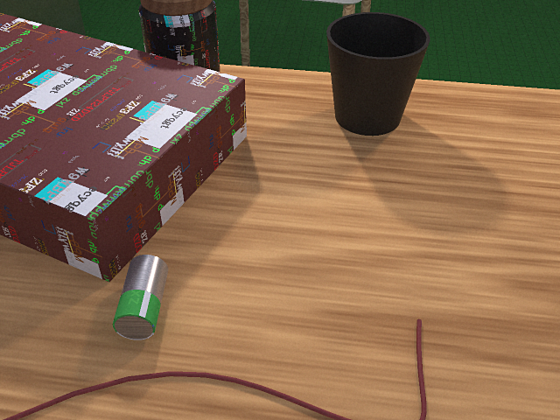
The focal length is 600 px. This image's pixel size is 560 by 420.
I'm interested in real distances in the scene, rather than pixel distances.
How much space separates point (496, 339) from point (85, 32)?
2101 millimetres

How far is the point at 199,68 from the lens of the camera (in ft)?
1.68

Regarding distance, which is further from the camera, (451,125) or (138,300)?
(451,125)

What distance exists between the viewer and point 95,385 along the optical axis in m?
0.35

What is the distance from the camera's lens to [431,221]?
1.512 feet

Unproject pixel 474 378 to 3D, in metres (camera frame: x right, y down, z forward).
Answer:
(0.117, 0.101, 0.360)

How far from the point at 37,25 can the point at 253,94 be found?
8.42 inches

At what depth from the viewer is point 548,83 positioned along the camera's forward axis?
197.6 cm

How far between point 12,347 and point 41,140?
0.15m

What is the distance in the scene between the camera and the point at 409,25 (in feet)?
1.75

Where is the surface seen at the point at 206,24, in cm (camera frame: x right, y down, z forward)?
(-6.7, -16.8, 54.5)

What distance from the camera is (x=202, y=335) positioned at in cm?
38.2

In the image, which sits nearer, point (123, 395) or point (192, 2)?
point (123, 395)

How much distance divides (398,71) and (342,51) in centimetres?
4.9

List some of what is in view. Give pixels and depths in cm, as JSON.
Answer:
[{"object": "battery", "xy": [141, 297], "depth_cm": 37.1}, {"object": "cup", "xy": [374, 80], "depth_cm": 49.5}]

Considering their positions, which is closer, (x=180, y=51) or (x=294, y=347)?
(x=294, y=347)

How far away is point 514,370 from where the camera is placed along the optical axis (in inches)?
14.35

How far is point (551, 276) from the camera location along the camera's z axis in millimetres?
421
